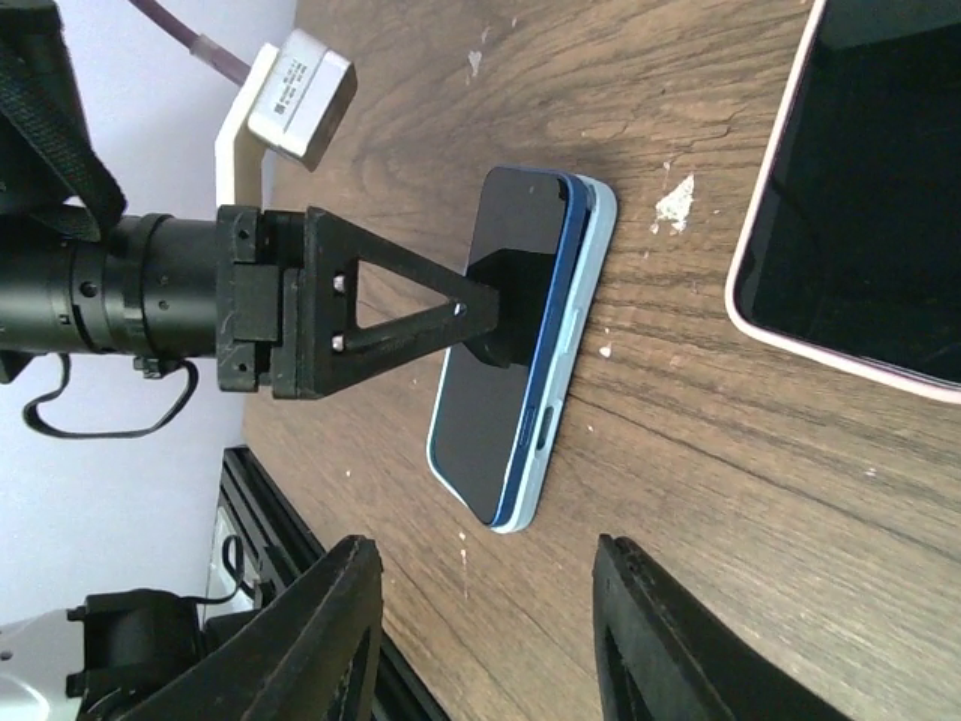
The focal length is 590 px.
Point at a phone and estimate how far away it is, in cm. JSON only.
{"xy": [505, 379], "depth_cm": 24.5}
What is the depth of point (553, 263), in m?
0.222
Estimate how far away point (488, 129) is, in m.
0.293
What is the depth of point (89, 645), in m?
0.352
